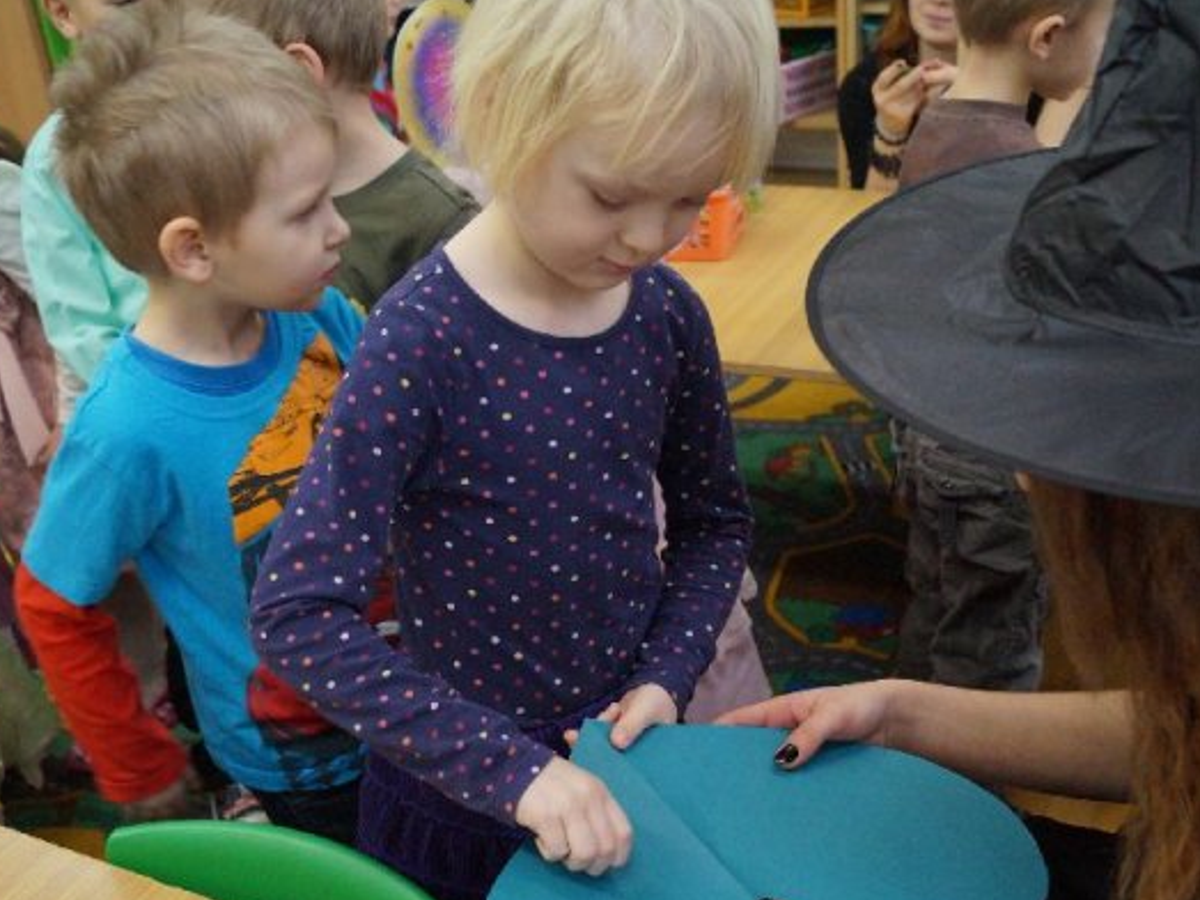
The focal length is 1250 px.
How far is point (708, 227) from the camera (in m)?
2.652
